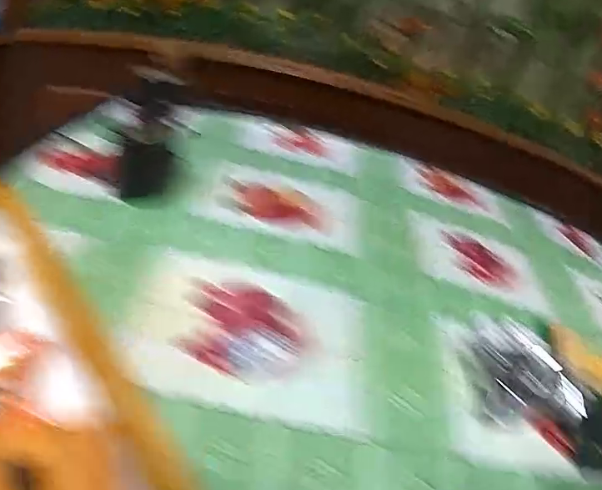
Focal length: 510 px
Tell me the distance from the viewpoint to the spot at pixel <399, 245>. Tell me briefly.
18.1 inches, roughly.
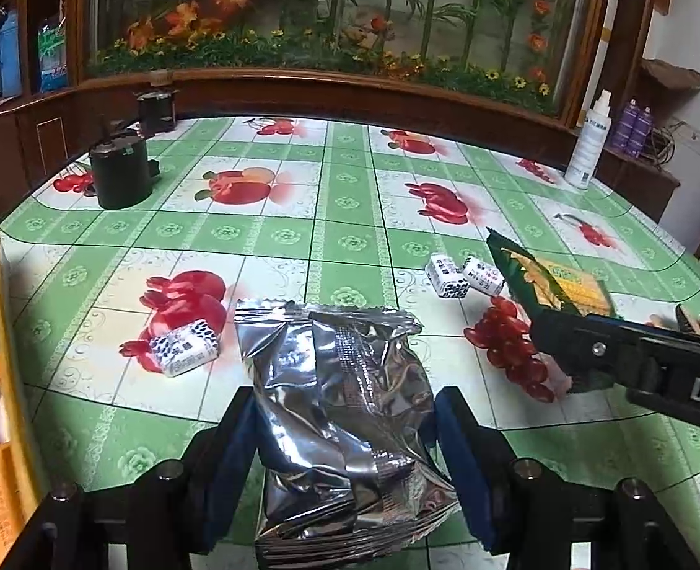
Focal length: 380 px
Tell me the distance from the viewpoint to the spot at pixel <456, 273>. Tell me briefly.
10.3 inches, roughly.
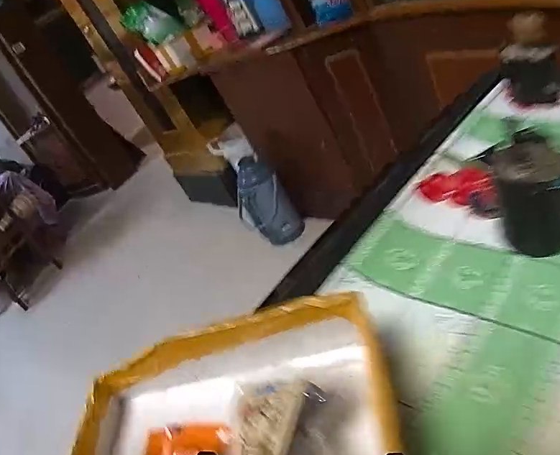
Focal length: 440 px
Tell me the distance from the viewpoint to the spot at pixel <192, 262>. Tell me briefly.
79.0 inches, roughly.
